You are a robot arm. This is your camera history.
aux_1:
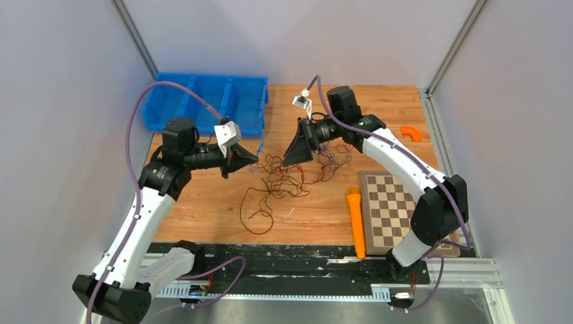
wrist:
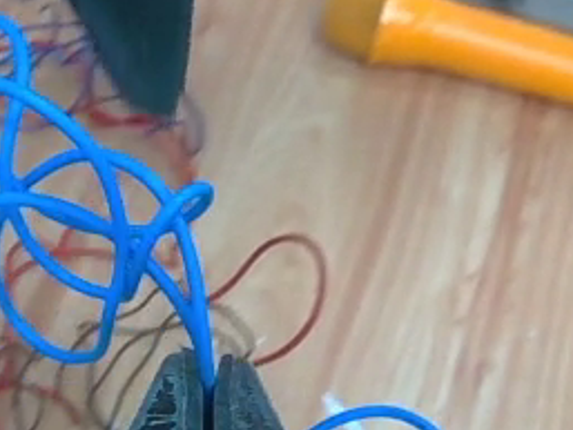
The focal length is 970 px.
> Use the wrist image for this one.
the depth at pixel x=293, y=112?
20.4 inches.
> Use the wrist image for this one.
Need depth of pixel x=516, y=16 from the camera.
20.8 inches.
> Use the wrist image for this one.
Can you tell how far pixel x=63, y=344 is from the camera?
17.8 inches.
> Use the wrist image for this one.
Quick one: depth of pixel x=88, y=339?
17.8 inches.
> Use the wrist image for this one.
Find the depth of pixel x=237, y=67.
20.9 inches.
